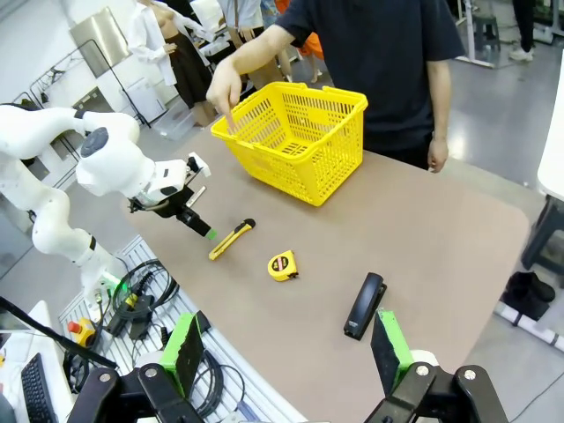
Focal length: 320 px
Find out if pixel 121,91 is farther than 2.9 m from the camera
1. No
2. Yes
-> 2
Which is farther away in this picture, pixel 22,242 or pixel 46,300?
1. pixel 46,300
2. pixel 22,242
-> 2
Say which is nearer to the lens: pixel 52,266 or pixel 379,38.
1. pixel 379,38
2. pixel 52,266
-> 1
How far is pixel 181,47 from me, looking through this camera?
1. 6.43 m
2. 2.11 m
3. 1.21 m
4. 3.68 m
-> 2
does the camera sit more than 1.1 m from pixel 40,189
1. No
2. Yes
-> 1
